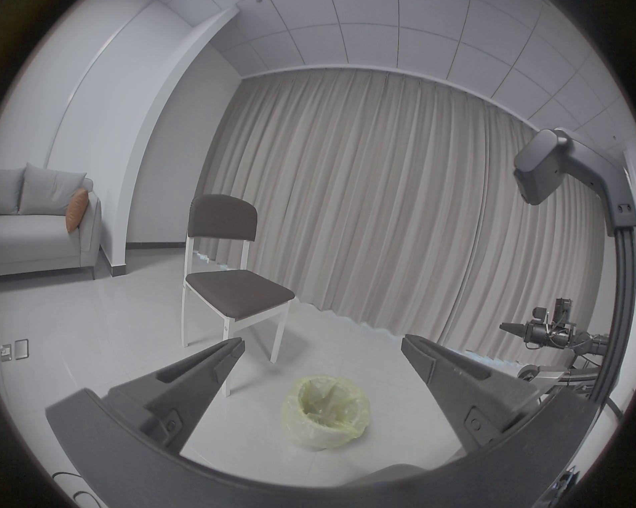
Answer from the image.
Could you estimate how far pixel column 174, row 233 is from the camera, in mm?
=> 2039 millimeters
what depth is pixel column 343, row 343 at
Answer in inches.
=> 48.5 inches
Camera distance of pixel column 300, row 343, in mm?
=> 1099 millimeters
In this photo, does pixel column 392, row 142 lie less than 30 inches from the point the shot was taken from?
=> nope
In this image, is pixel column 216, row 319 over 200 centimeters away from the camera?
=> nope
